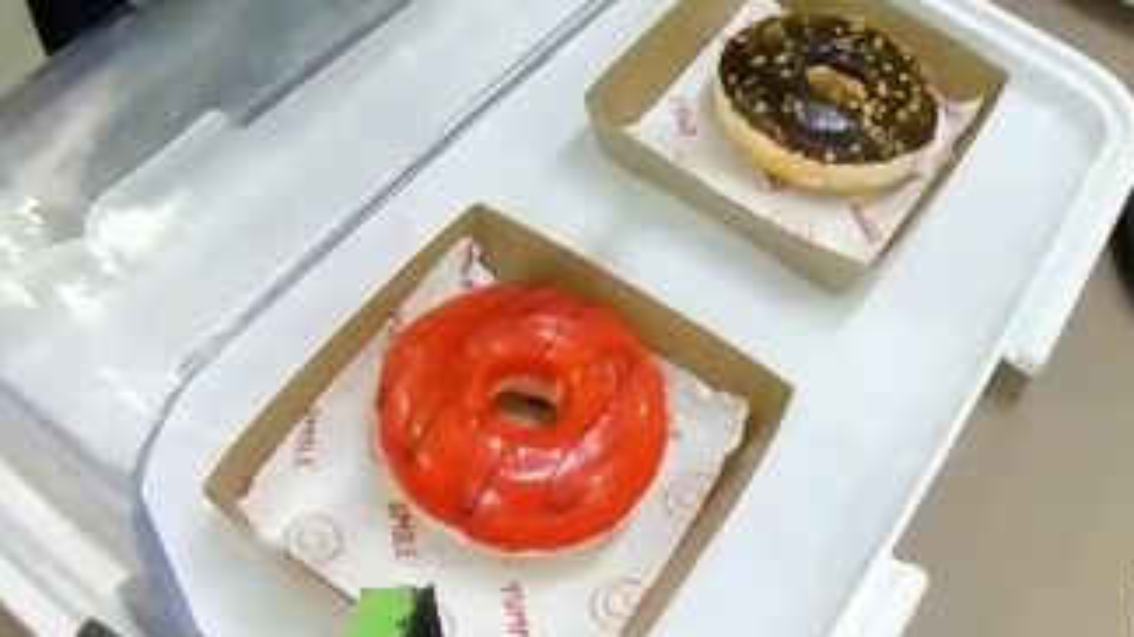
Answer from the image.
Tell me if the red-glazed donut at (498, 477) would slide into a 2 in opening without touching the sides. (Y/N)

N

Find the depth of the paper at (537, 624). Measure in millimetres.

The paper at (537, 624) sits about 377 mm away.

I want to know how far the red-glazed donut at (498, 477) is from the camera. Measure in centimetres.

The red-glazed donut at (498, 477) sits about 37.4 cm away.

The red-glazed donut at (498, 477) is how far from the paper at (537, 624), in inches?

1.9 in

